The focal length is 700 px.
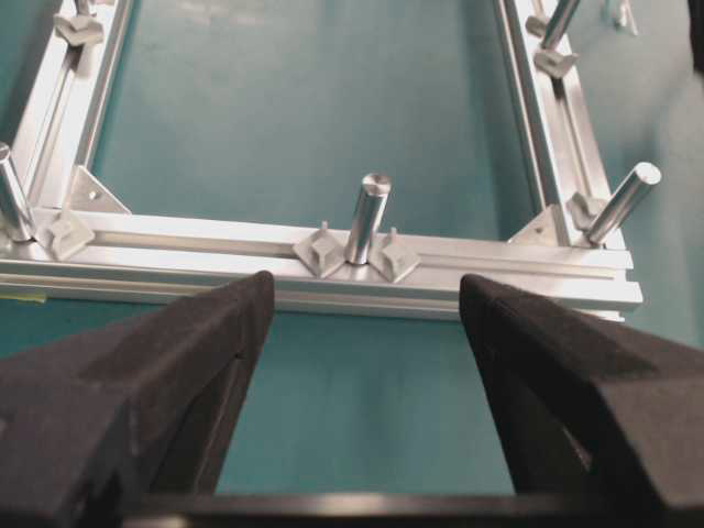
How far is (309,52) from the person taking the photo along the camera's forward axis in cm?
44.6

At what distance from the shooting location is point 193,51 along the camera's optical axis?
16.99 inches

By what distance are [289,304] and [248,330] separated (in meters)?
0.186

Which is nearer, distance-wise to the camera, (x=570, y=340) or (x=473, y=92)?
(x=570, y=340)

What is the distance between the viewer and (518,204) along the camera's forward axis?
1.308ft

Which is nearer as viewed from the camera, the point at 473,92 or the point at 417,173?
the point at 417,173

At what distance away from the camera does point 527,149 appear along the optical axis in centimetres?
41.1

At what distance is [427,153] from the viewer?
411 millimetres

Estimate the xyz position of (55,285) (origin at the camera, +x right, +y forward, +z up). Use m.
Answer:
(-0.129, 0.318, -0.011)

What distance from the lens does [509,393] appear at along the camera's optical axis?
135 millimetres

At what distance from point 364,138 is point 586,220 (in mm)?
134

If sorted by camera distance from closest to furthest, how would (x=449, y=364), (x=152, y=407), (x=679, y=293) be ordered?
1. (x=152, y=407)
2. (x=449, y=364)
3. (x=679, y=293)

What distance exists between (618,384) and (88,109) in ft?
1.102

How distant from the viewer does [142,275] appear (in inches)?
12.35

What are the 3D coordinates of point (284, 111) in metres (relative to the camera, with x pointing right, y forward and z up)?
(-0.033, 0.414, 0.088)

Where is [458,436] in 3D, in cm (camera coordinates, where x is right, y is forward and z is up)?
(5.4, 31.7, -8.0)

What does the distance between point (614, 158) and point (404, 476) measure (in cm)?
24.6

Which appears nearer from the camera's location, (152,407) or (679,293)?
(152,407)

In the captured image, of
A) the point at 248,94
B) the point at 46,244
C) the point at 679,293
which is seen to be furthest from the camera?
the point at 248,94

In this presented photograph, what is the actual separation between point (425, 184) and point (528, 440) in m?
0.282

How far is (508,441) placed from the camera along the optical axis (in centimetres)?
12.9

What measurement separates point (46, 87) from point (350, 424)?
230 millimetres

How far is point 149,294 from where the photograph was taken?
32.4 centimetres
